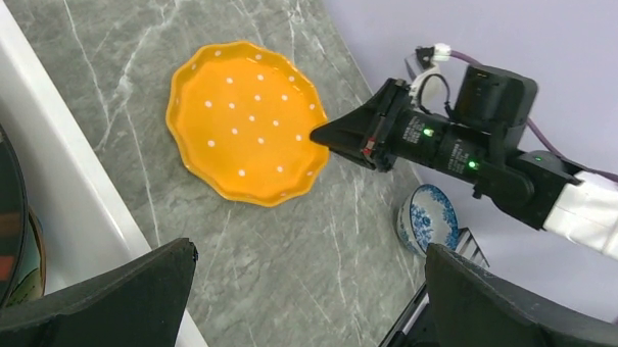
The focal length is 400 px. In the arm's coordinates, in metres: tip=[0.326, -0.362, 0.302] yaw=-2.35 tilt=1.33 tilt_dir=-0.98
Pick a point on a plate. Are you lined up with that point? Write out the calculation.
Plate: at (248, 121)
Where the gripper would land, going straight down: (116, 311)
Error right in the picture ~ 0.097 m
Error up in the picture ~ 0.224 m
Picture right, in the arm's axes = (cos(yaw), sin(yaw)) = (cos(-2.35), sin(-2.35)) = (-0.703, -0.711)
Picture up, in the arm's axes = (-sin(yaw), cos(yaw)) = (0.711, -0.703)
Move = error right * picture right + error up * picture up = 0.097 * (-0.703, -0.711) + 0.224 * (0.711, -0.703) = (0.091, -0.226) m
New position = tip + move = (0.326, -0.362) + (0.091, -0.226) = (0.417, -0.588) m
Length of the move = sqrt(0.091**2 + (-0.226)**2) = 0.244 m
Lined up (within 0.02 m)? 0.244 >= 0.02, so no
